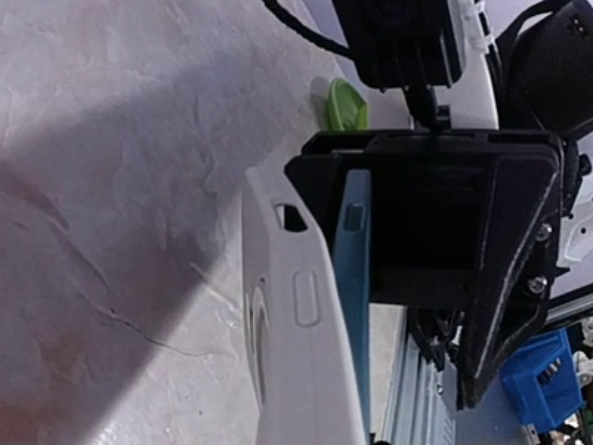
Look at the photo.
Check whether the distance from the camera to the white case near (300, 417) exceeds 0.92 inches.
yes
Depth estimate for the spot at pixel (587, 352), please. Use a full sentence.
The spot at pixel (587, 352) is at a depth of 50.2 inches.
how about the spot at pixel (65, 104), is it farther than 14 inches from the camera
no
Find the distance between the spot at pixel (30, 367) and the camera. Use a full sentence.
The image puts the spot at pixel (30, 367) at a depth of 5.7 inches.
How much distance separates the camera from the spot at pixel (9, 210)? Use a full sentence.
The camera is separated from the spot at pixel (9, 210) by 6.2 inches.
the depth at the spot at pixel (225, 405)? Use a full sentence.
In camera coordinates, the spot at pixel (225, 405) has a depth of 8.5 inches.
